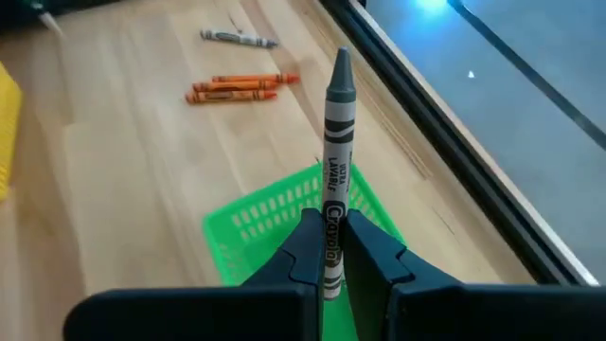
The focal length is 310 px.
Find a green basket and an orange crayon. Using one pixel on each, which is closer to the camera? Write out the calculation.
Green basket: at (249, 226), depth ≈ 22.8 cm
Orange crayon: at (196, 98), depth ≈ 31.3 cm
Compare the depths: 22.8 < 31.3
Closer to the camera: green basket
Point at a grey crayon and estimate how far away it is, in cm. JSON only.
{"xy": [339, 107], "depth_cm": 8.3}
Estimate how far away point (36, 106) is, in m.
0.307
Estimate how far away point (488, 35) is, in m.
1.690
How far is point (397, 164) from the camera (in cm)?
28.9
